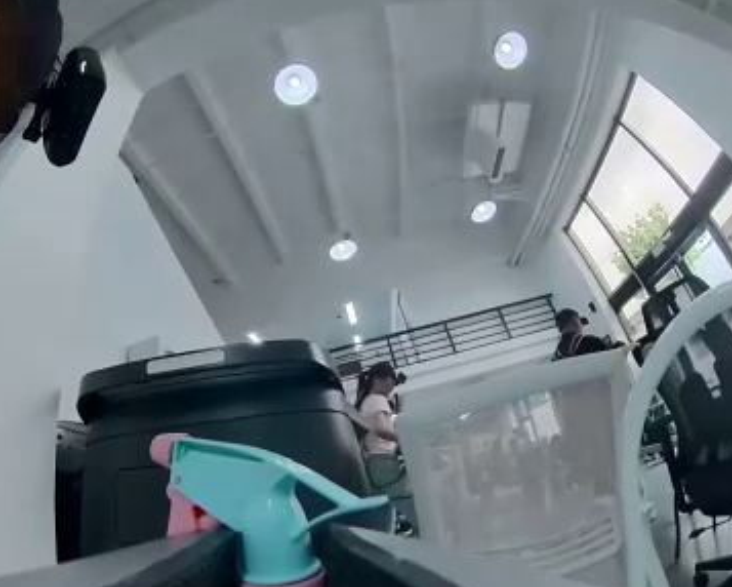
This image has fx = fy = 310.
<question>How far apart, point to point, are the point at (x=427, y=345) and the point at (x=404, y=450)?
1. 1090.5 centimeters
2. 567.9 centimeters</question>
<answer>2</answer>
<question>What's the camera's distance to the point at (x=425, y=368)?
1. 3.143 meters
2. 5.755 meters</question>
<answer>2</answer>
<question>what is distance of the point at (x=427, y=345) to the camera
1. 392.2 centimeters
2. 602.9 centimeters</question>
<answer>2</answer>
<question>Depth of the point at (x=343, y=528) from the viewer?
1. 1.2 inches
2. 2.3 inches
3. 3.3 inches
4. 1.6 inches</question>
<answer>3</answer>
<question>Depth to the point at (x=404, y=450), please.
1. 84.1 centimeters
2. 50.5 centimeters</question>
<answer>2</answer>
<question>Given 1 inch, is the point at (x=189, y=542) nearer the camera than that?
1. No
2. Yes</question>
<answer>1</answer>
